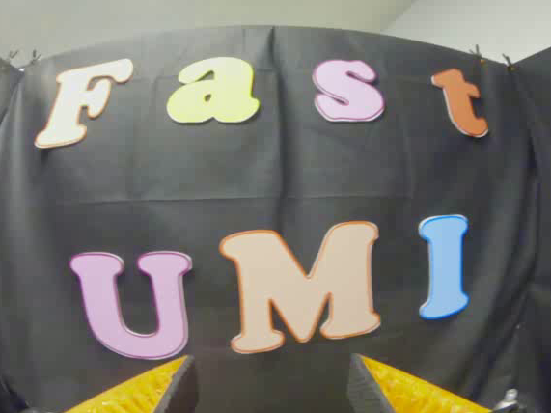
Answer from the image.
The actual distance between the point at (338, 67) and the point at (229, 392) is close to 105 centimetres.
From the viewpoint, the point at (112, 55) is farther than the point at (229, 392) by approximately 16 centimetres.
Measured from the camera, the closer of the point at (71, 178) and the point at (338, 67) is the point at (71, 178).
Along the camera's viewing axis, the point at (316, 405) is 65 centimetres out.
In the depth comparison of the point at (393, 240) and the point at (105, 288), the closer one is the point at (105, 288).
The estimated distance from the point at (112, 55) to the point at (105, 288) is 79 centimetres.
